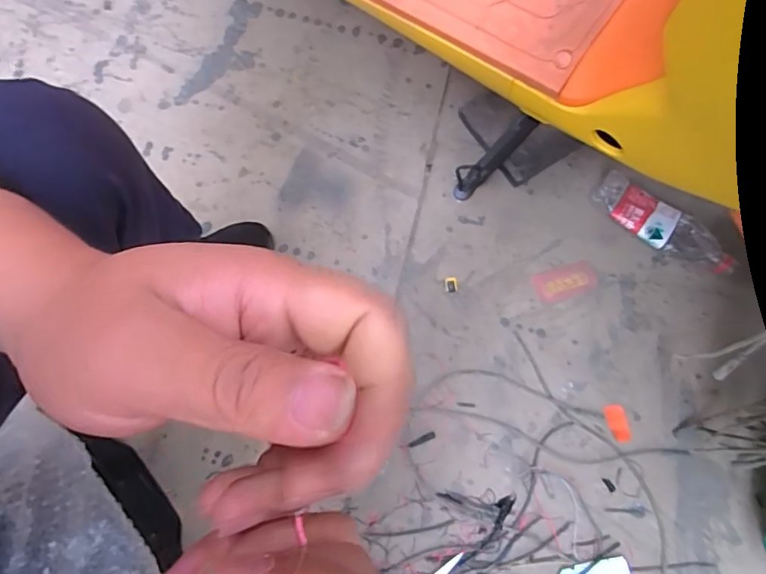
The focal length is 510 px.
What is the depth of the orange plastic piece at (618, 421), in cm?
69.9
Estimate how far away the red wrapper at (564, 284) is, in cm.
75.4
